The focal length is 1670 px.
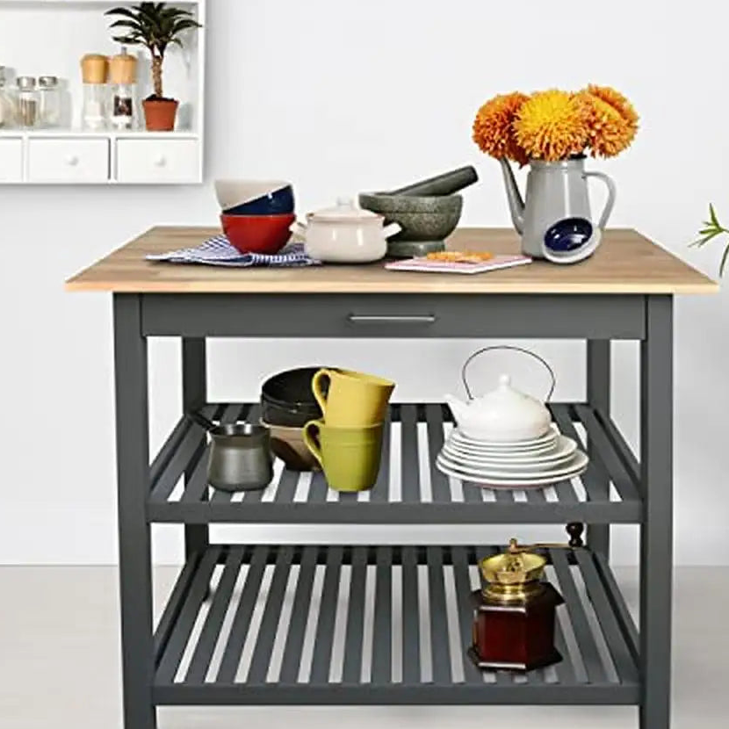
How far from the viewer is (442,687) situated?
2.83 meters

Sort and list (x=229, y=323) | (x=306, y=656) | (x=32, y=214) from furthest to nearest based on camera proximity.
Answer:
(x=32, y=214), (x=306, y=656), (x=229, y=323)

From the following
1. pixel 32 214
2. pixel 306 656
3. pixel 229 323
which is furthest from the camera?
pixel 32 214

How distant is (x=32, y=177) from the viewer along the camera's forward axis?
3706mm

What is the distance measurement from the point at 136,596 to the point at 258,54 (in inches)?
59.1

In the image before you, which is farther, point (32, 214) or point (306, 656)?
point (32, 214)

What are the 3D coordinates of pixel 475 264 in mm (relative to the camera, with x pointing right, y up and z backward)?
(186, 167, -2801)

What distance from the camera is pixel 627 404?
3.96m

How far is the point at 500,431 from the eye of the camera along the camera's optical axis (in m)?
2.88

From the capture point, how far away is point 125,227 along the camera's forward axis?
3896mm

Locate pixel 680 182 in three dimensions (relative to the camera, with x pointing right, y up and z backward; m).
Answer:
(0.73, 0.42, -3.87)

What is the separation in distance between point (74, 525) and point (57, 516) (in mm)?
45

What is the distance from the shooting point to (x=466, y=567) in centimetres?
348

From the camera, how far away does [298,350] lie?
3950mm

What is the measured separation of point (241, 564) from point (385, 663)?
68 cm

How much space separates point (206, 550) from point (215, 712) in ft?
2.01

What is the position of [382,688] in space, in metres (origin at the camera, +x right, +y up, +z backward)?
(0.03, -0.54, -2.82)

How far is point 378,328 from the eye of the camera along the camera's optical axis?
2.72 metres

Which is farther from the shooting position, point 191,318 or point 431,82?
point 431,82

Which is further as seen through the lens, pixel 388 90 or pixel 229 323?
pixel 388 90

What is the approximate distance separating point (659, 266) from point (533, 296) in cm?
26

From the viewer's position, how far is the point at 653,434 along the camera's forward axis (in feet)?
8.95

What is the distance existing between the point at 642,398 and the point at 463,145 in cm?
126
